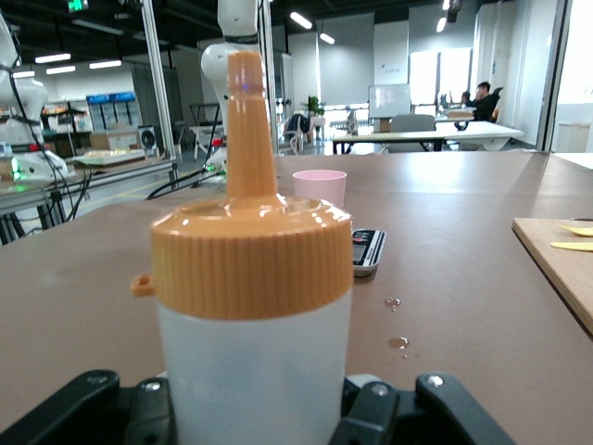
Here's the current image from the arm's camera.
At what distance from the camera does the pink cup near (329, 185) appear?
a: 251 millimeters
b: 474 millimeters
b: 474 millimeters
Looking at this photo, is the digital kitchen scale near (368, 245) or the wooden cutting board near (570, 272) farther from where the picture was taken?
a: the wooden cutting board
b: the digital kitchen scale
b: the digital kitchen scale
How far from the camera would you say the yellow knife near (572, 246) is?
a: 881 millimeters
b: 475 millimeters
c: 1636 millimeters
b: 475 millimeters
